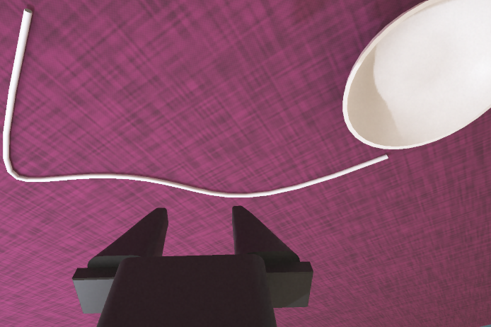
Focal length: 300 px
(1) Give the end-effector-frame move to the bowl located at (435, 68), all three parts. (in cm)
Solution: 17.0 right, 5.9 up, 9.3 forward
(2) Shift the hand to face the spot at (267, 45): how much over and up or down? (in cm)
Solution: 4.4 right, 7.6 up
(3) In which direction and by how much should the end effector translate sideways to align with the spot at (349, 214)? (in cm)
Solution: 16.2 right
